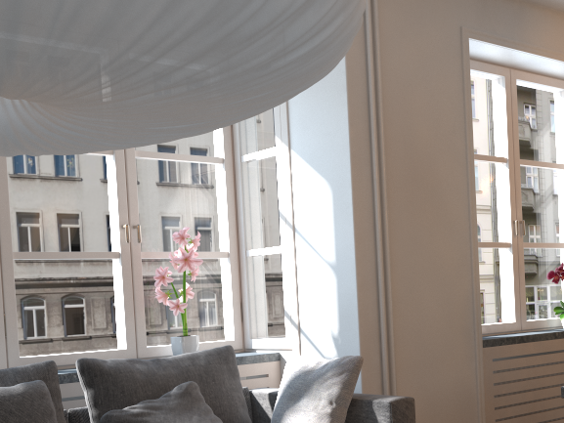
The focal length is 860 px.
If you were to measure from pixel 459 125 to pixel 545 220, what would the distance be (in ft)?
160

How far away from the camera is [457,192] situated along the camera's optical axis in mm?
4778

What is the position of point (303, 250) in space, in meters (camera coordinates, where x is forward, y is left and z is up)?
(4.54, -0.11, -0.20)

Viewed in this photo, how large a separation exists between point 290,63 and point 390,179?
112 inches

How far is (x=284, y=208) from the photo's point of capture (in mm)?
4656

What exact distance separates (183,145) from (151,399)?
51407mm

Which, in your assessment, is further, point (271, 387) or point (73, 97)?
point (271, 387)

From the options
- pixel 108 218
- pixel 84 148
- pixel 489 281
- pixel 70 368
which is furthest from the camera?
pixel 108 218

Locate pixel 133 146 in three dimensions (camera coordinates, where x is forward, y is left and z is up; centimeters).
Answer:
(208, 35, 15)

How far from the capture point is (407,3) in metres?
4.67

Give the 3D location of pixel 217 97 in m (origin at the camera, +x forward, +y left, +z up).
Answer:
(1.68, 0.12, 0.21)

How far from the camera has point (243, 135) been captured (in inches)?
723

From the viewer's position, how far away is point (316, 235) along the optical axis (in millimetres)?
4464

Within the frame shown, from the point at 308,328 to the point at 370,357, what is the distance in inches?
16.3

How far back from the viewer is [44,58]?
137 cm

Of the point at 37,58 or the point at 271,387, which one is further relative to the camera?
the point at 271,387

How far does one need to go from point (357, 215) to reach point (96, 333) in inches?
1952

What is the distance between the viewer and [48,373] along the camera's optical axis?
3.55m

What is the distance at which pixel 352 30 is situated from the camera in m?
1.71

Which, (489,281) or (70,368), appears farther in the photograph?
(489,281)

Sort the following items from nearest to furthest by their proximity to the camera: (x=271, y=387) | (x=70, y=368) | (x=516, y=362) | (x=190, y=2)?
(x=190, y=2) < (x=70, y=368) < (x=271, y=387) < (x=516, y=362)

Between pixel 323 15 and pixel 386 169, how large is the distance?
9.69 ft

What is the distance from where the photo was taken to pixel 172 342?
14.7 ft
